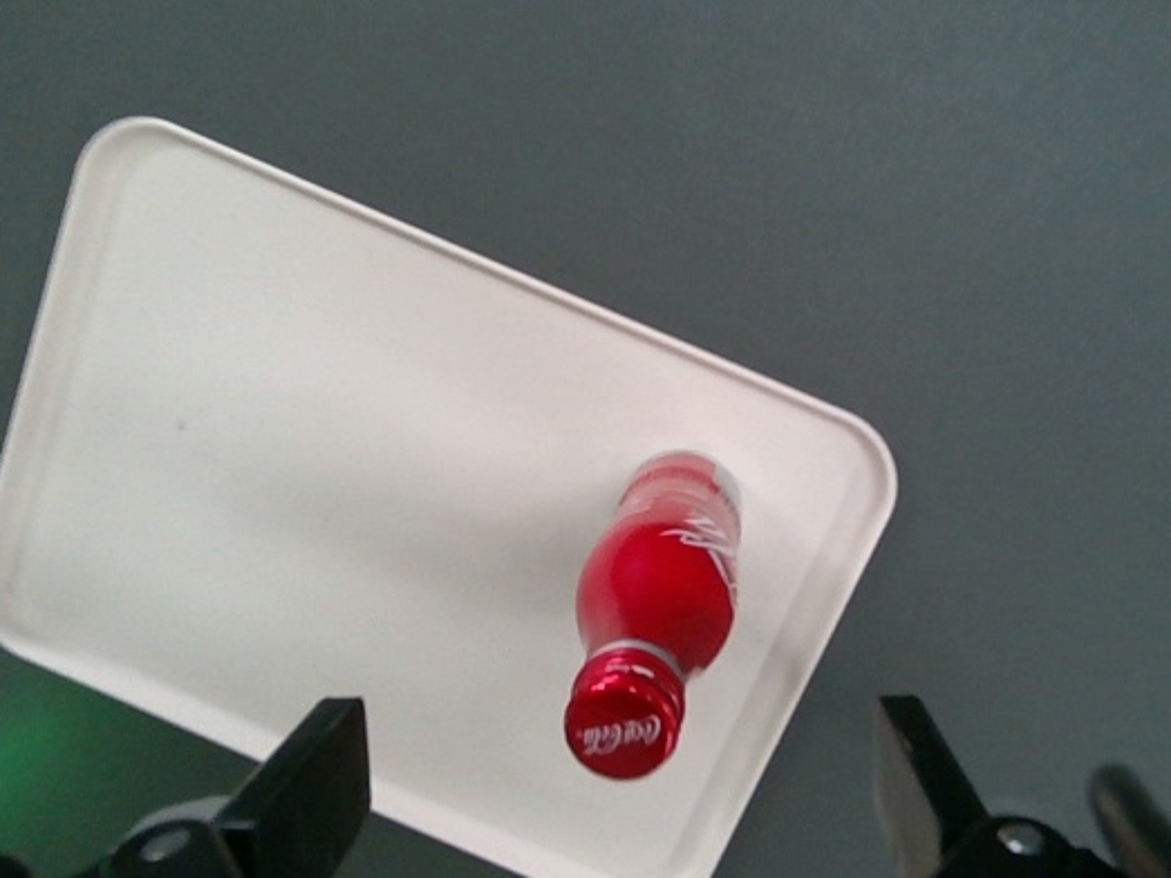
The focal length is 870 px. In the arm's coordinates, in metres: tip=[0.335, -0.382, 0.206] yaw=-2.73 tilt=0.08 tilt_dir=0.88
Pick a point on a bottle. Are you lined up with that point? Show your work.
Bottle: pixel (661, 605)
Going straight down, the gripper lands at: (619, 684)
Offset right in the image ≈ 0.004 m
Offset up in the image ≈ -0.001 m
Image right, in the arm's axes = (cos(yaw), sin(yaw)) = (cos(-2.73), sin(-2.73)) = (-0.916, -0.400)
Image up, in the arm's axes = (-sin(yaw), cos(yaw)) = (0.400, -0.916)
Move = offset right · image right + offset up · image up = 0.004 · (-0.916, -0.400) + (-0.001) · (0.400, -0.916) = (-0.004, -0.001) m
Target = tip + move = (0.335, -0.382) + (-0.004, -0.001) = (0.331, -0.383) m
Length of the move = √((-0.004)² + (-0.001)²) = 0.004 m
Lined up (within 0.02 m)? 0.004 < 0.02, so yes
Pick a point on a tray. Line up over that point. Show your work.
Tray: pixel (298, 482)
Going straight down, the gripper lands at: (619, 684)
Offset right in the image ≈ -0.164 m
Offset up in the image ≈ -0.007 m, ignoring height (the point only appears above the landing spot because of the viewpoint)
Image right, in the arm's axes = (cos(yaw), sin(yaw)) = (cos(-2.73), sin(-2.73)) = (-0.916, -0.400)
Image up, in the arm's axes = (-sin(yaw), cos(yaw)) = (0.400, -0.916)
Move = offset right · image right + offset up · image up = -0.164 · (-0.916, -0.400) + (-0.007) · (0.400, -0.916) = (0.147, 0.072) m
Target = tip + move = (0.335, -0.382) + (0.147, 0.072) = (0.482, -0.310) m
Length of the move = √(0.147² + 0.072²) = 0.164 m
Already lined up (within 0.02 m)? 0.164 ≥ 0.02, so no
